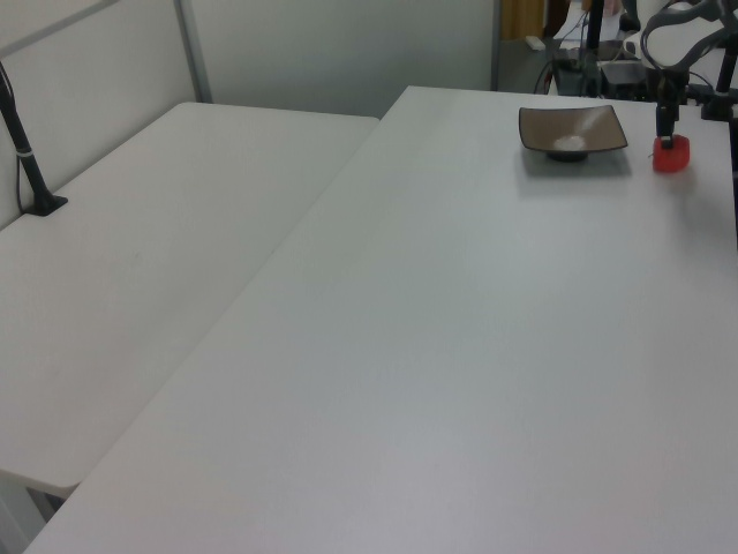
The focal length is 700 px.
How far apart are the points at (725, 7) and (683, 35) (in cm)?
7.6
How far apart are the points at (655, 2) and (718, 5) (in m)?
0.17
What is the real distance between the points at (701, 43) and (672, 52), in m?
0.04
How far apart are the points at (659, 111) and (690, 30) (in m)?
0.23
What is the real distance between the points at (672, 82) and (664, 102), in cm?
4.2
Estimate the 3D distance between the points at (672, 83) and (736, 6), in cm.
27.7
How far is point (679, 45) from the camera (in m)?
1.10
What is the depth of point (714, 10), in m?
1.03
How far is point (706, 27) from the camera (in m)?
1.06
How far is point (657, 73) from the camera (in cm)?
128.1
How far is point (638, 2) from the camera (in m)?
1.22
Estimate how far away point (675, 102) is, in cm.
132.1
